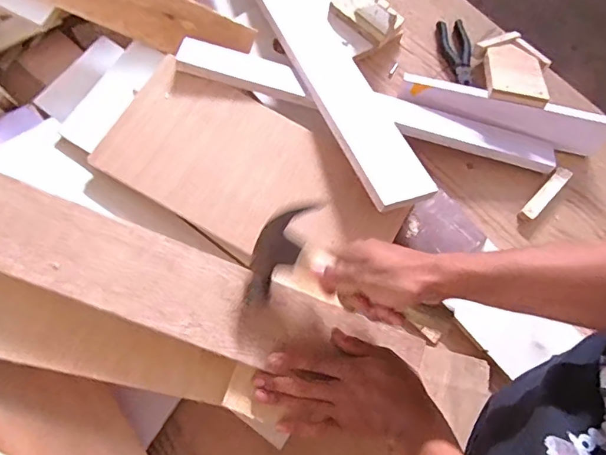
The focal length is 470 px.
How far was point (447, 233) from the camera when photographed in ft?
2.076

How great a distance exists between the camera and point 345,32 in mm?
749

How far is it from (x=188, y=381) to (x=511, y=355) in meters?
0.404

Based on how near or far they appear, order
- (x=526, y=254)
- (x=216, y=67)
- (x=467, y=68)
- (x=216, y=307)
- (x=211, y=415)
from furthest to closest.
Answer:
(x=467, y=68)
(x=216, y=67)
(x=211, y=415)
(x=216, y=307)
(x=526, y=254)

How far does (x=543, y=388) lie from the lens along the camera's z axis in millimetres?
451

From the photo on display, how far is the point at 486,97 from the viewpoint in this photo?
2.200 feet

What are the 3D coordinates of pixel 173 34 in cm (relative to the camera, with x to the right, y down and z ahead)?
(-18.3, -27.2, 65.8)

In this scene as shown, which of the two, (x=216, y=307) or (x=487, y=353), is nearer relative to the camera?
(x=216, y=307)

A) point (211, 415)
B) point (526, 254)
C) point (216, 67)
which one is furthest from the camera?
point (216, 67)

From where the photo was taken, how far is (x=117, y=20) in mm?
645

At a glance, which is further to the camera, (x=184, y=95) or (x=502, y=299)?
(x=184, y=95)

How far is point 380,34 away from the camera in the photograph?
2.395 feet

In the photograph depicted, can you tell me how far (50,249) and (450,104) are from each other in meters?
0.562

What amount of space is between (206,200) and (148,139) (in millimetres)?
113

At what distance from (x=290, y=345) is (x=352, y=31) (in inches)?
19.98

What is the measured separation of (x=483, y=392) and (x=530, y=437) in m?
0.203

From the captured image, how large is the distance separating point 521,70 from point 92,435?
753mm

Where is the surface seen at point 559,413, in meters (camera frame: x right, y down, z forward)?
(0.218, 0.158, 0.395)

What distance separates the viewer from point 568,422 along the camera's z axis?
38.5cm

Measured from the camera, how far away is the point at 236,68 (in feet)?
2.130

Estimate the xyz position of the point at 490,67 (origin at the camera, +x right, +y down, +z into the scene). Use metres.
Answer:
(0.282, -0.241, 0.701)

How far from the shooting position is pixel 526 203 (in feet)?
2.241
